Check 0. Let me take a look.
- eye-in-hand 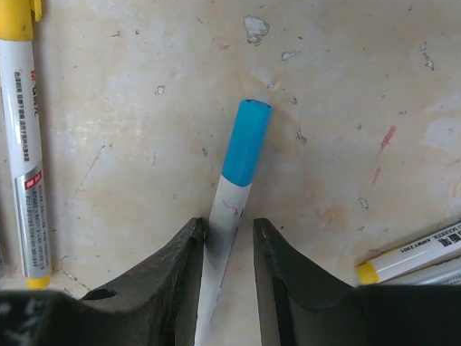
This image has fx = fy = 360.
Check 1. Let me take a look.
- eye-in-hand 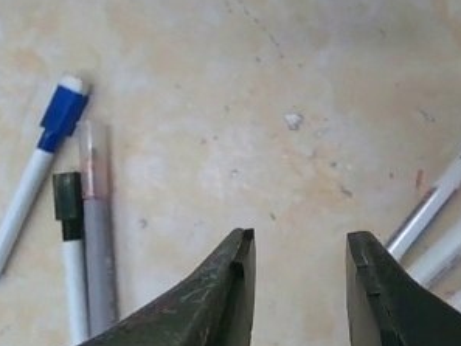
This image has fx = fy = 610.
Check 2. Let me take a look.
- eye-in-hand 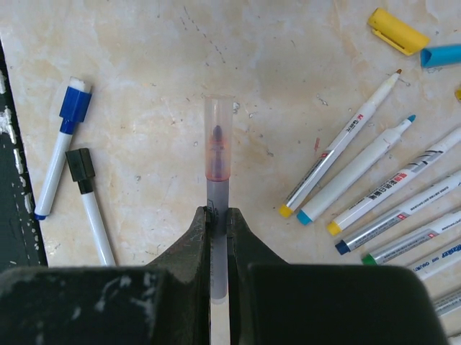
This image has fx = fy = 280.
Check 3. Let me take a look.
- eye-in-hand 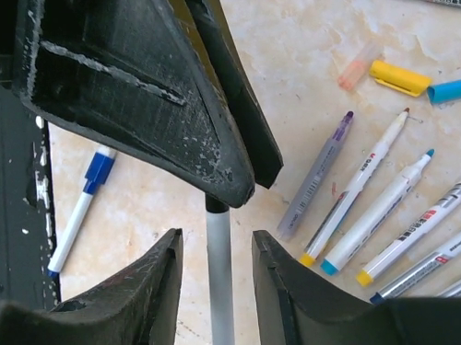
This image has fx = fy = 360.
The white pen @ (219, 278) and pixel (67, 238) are 187 millimetres apart.
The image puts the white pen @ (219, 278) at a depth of 142 millimetres.
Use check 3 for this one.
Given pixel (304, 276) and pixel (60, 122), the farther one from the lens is pixel (60, 122).
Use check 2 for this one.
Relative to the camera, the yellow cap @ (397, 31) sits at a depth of 189 millimetres.
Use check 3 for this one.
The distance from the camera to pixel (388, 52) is 271 millimetres.
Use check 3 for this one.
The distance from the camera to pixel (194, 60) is 107 millimetres.
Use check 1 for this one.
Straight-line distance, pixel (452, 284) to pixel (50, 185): 205 millimetres.
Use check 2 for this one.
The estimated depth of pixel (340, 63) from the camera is 202 millimetres.
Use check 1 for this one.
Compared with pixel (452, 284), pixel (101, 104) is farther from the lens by 44 millimetres.
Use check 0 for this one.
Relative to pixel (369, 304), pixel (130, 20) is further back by 83 millimetres.
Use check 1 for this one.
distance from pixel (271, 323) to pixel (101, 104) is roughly 139 millimetres
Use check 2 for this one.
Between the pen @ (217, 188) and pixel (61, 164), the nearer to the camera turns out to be the pen @ (217, 188).
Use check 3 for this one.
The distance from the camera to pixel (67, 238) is 280 millimetres.
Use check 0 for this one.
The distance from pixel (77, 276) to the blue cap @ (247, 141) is 100 millimetres.
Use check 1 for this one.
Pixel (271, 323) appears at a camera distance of 294 millimetres.
